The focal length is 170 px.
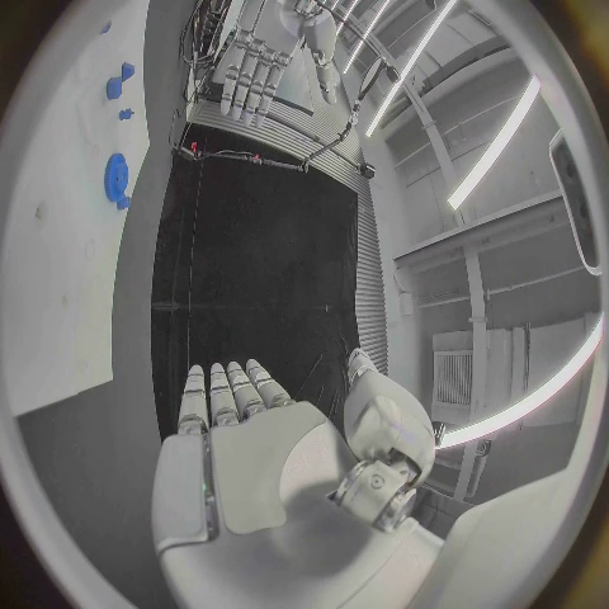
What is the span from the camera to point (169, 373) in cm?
76.5

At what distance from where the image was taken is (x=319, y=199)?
1.170m

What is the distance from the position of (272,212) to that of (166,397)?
43.22 inches

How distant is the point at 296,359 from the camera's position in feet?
3.808

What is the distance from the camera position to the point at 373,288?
157.4cm

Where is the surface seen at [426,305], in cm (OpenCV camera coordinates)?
(157.1, 1.2, 175.2)

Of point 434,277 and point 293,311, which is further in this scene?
point 434,277

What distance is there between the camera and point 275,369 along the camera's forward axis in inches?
42.41

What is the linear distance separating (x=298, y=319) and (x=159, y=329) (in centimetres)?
87.8

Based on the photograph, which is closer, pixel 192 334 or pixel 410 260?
pixel 192 334

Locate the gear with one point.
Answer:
(117, 179)

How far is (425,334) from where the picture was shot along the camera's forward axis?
176.6cm

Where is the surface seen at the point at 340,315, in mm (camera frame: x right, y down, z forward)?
(347, 76, 1391)

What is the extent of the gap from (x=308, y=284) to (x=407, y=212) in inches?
75.19

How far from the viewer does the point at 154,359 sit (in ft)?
2.335

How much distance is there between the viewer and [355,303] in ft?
4.690

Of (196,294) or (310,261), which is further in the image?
(310,261)

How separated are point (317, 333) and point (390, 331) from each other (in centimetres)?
95.6
